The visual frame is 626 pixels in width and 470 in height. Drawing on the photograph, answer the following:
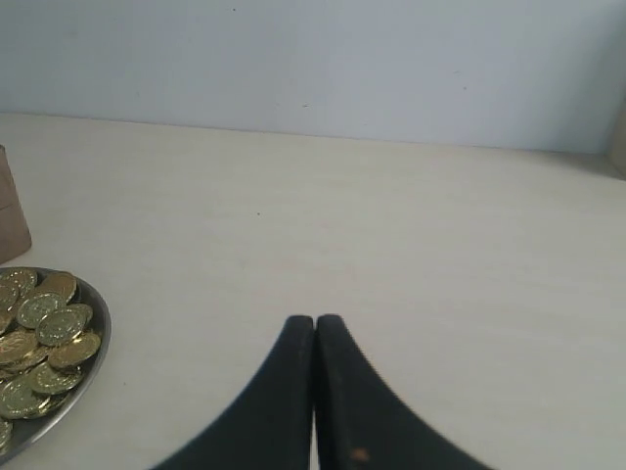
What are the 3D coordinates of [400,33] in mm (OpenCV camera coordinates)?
(103, -210, 562)

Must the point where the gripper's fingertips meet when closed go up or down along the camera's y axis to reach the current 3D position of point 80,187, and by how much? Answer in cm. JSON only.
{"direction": "up", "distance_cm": 6.5}

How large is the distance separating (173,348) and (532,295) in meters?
0.282

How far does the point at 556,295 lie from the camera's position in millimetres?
394

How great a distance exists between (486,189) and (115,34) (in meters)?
0.497

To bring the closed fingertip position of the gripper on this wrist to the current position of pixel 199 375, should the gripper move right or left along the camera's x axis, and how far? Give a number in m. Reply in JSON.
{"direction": "left", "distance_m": 0.077}

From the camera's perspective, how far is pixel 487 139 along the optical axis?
61.7cm

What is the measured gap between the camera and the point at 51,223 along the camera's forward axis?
47.9 centimetres

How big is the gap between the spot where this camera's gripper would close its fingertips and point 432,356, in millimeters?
243

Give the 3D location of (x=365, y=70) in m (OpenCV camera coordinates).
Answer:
(0.066, -0.177, 0.594)

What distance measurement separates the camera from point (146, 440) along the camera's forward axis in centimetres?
28.5

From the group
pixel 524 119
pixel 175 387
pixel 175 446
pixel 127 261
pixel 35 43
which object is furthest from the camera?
pixel 35 43

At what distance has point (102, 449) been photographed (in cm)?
28.0

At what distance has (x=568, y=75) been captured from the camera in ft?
1.826

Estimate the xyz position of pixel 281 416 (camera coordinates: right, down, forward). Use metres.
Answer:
(-0.005, 0.030, 0.074)

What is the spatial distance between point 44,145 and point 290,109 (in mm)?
322

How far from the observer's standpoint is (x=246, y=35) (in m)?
0.594

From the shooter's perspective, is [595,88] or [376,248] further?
[595,88]

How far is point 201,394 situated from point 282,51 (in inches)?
16.86

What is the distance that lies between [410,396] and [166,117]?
0.522 meters

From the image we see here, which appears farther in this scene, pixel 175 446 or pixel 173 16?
pixel 173 16

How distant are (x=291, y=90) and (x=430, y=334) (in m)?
0.383

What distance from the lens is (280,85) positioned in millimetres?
624

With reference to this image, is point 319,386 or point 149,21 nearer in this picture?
point 319,386

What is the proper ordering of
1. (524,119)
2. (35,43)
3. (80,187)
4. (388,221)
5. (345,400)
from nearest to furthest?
(345,400) < (388,221) < (80,187) < (524,119) < (35,43)

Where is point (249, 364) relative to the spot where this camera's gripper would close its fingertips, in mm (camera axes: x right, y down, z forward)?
(-44, 69, 212)

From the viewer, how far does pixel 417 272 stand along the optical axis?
41.6 cm
